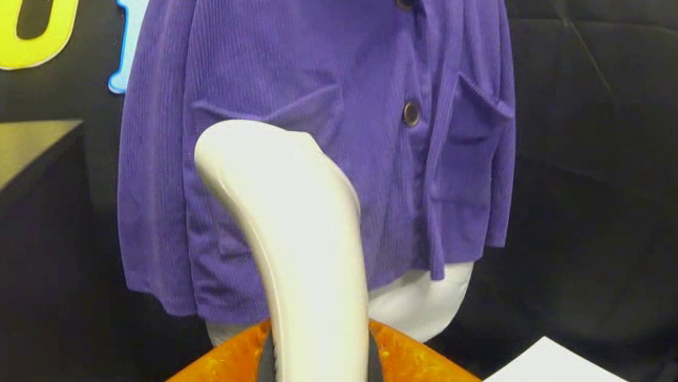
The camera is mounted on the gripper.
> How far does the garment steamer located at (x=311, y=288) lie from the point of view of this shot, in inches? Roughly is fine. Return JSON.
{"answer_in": 5}
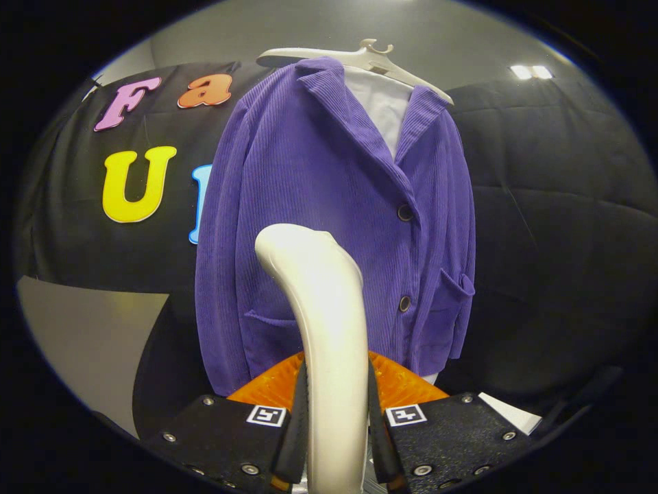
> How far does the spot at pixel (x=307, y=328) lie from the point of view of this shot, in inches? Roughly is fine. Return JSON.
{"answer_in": 5}
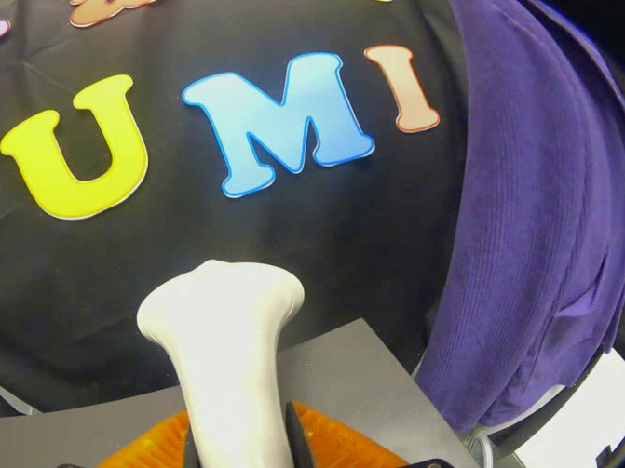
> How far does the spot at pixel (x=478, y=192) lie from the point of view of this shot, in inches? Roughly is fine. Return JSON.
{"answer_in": 8}
